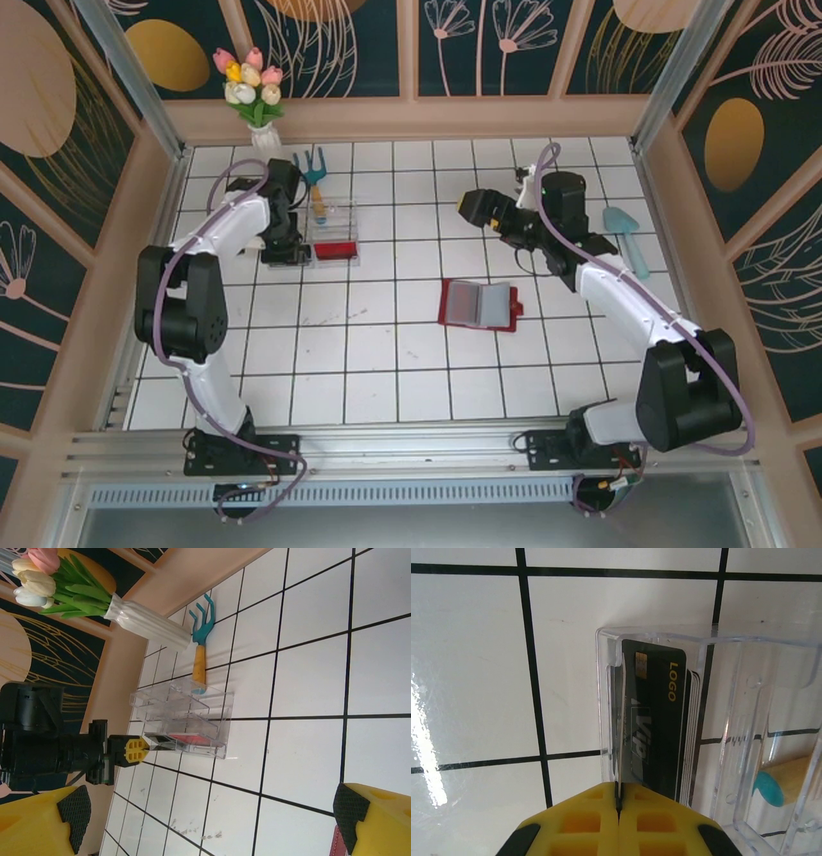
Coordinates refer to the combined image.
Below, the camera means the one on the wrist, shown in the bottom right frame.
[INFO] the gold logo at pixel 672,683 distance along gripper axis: 2.9 centimetres
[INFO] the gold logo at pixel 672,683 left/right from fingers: right 2.2 centimetres
